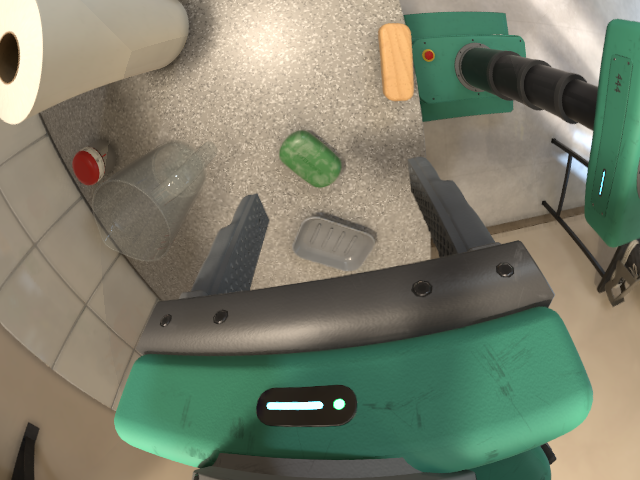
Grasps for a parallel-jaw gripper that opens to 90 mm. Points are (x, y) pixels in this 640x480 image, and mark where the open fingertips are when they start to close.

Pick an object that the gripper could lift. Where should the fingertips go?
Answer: [[369, 62], [416, 61]]

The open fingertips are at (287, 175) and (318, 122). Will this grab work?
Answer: Yes

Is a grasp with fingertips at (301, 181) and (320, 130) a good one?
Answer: Yes

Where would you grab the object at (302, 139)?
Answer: [[293, 174], [330, 137]]

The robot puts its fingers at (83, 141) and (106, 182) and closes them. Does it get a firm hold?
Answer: Yes

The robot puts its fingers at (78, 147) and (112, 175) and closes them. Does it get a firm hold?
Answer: Yes

